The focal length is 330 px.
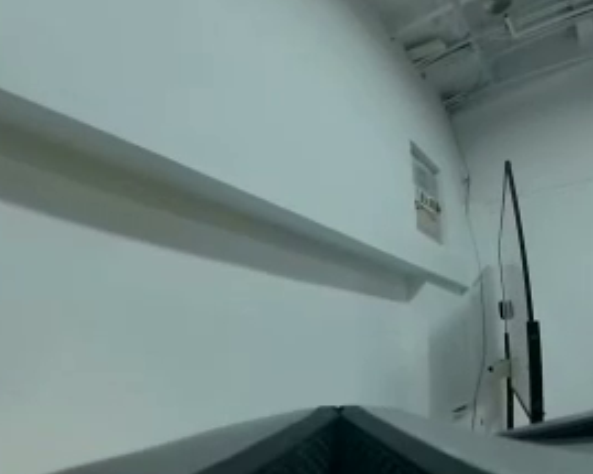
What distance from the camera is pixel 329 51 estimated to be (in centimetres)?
131.9

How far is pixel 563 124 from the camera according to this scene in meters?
1.793

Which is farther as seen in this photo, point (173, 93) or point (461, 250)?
point (461, 250)

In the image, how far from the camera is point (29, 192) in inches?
24.47

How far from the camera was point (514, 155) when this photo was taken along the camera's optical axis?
2021 millimetres

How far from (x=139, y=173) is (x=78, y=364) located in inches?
18.24

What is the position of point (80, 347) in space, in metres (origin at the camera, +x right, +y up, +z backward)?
(-0.466, -0.235, -0.639)

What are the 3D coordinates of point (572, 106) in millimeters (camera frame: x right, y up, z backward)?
(1868, 900, -1758)

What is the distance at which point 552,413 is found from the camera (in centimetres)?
148.0

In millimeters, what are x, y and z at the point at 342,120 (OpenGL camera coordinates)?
(180, 465, -1267)

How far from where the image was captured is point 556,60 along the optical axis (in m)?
1.835

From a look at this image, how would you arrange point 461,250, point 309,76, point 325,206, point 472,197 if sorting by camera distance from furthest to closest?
point 472,197, point 461,250, point 309,76, point 325,206

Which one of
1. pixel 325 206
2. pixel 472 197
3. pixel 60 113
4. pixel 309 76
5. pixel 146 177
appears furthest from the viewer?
pixel 472 197

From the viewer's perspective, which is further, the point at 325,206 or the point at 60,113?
the point at 325,206

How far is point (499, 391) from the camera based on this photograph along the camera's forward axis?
1762 mm

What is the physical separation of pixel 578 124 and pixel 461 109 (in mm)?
912

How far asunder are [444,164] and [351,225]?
4.171 feet

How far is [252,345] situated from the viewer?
3.122 ft

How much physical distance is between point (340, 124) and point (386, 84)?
0.666m

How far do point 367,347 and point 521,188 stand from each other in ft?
5.191

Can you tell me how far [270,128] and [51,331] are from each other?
2.501 ft

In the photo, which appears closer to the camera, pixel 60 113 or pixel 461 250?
pixel 60 113

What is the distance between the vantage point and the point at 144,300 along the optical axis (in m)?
0.764
